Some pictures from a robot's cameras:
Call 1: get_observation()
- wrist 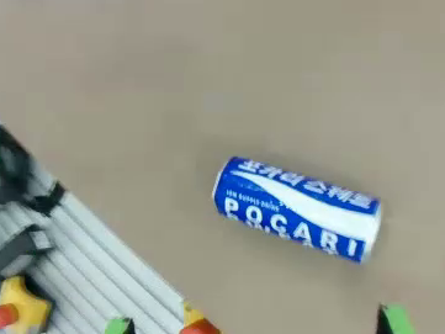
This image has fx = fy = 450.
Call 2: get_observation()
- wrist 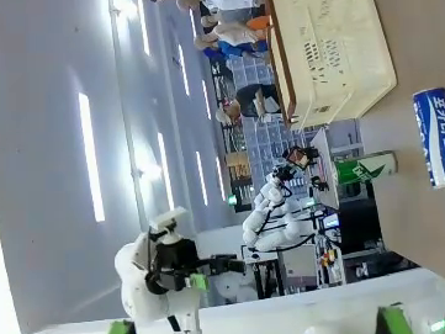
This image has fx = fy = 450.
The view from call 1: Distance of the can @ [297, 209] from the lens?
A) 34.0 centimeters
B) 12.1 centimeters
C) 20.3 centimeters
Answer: A
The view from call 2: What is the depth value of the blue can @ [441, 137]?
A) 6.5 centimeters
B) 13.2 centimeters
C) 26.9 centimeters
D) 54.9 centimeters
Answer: D
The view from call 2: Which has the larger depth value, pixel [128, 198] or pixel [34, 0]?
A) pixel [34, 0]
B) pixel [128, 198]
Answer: B
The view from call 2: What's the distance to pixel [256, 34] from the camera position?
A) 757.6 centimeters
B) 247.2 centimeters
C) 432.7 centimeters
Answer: C
